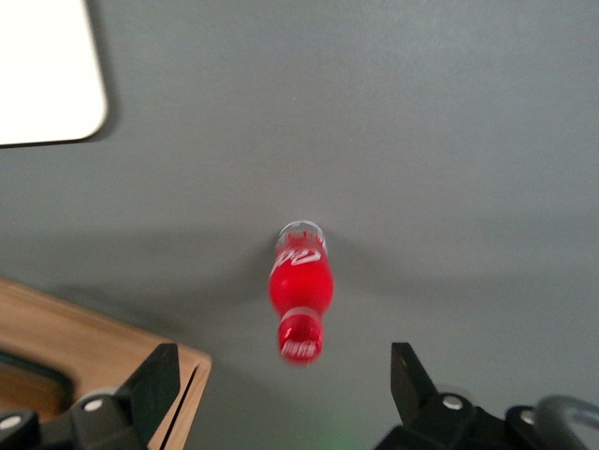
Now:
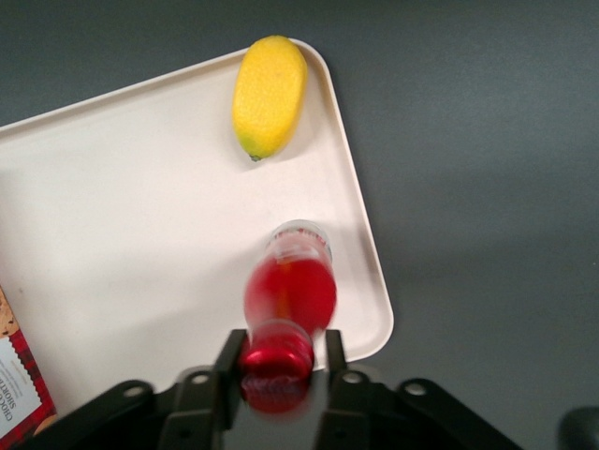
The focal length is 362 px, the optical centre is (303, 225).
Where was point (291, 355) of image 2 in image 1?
moved
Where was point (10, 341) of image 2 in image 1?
out of view
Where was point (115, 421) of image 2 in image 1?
on the gripper
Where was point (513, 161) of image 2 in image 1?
out of view
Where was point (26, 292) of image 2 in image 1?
out of view
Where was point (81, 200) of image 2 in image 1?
out of view
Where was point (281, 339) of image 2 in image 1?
moved
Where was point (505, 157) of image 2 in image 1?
out of view
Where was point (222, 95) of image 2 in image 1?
out of view
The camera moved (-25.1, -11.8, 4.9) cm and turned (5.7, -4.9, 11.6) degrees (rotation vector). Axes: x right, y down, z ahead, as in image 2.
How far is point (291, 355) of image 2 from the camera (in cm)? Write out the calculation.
Match in image 1: it moved, so can't triangulate
Depth ≈ 11.9 cm
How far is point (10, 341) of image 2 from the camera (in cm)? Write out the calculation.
Match in image 1: out of view, so can't triangulate
Depth ≈ 29.6 cm
